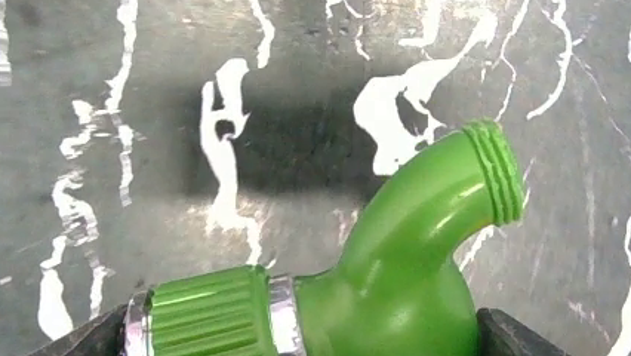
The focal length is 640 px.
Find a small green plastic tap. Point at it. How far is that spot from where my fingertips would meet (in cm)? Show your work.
Where the fingertips would meet: at (306, 323), depth ≈ 14.9 cm
Small green plastic tap: at (254, 347), depth ≈ 12.1 cm
Forward = object depth - fingertip depth = 12.1 - 14.9 = -2.8 cm
Right of the fingertips ≈ -0.8 cm
Down from the fingertips ≈ 0.1 cm
Straight-line distance = √(forward² + right² + down²) = √((-2.8)² + (-0.8)² + 0.1²) = 2.9 cm
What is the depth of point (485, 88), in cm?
19.2
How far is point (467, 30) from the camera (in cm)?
18.5
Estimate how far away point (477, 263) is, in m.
0.21
